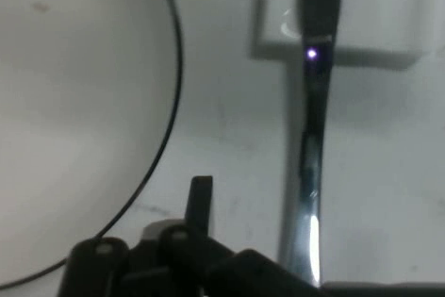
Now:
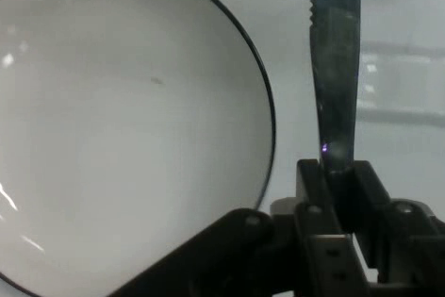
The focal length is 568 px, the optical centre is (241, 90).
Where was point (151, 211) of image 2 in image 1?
[30, 171]
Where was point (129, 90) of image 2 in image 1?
[3, 18]
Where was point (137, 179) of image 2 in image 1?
[12, 131]
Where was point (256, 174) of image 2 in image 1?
[162, 124]
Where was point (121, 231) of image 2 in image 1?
out of view
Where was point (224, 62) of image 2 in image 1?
out of view
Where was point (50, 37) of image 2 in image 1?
out of view
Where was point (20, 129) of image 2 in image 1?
out of view
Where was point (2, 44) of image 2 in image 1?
out of view
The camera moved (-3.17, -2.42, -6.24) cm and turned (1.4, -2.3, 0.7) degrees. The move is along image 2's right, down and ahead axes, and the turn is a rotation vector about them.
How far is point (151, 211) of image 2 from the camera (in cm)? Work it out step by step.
In image 1: (30, 171)
Lens distortion: small
With the camera's turn undone = (30, 171) rotated by (-1.4, 2.3, -0.7) degrees = (56, 186)
Disparity in x = 56 − 151 = -95 px
Pixels from centre = 56 − 241 = -185 px
Depth = (focal length × move right − pixels from centre × move ahead) ÷ disparity = (568 × (-3.17) − (-185) × (-6.24)) ÷ (-95) = (-1800.56 − 1154.4) ÷ (-95) = -2954.96 ÷ (-95) = 31.1 cm
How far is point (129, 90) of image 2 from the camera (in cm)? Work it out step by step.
In image 1: (3, 18)
Lens distortion: small
With the camera's turn undone = (3, 18) rotated by (-1.4, 2.3, -0.7) degrees = (29, 36)
Disparity in x = 29 − 129 = -100 px
Pixels from centre = 29 − 241 = -212 px
Depth = (focal length × move right − pixels from centre × move ahead) ÷ disparity = (568 × (-3.17) − (-212) × (-6.24)) ÷ (-100) = (-1800.56 − 1322.88) ÷ (-100) = -3123.44 ÷ (-100) = 31.2 cm
